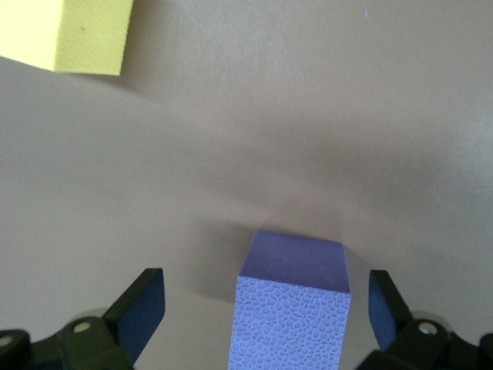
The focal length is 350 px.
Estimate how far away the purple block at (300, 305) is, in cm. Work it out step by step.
Real size ≈ 6.0 cm
Edges: (235, 299), (349, 311)
Size in the image = √((349 - 235)² + (311 - 299)²) = 115 px
Distance = focal length · real size / size in the image = 350 · 6.0 / 115 = 18.3 cm
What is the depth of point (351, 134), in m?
0.22
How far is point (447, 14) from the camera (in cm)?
20.3
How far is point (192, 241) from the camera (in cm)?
24.1
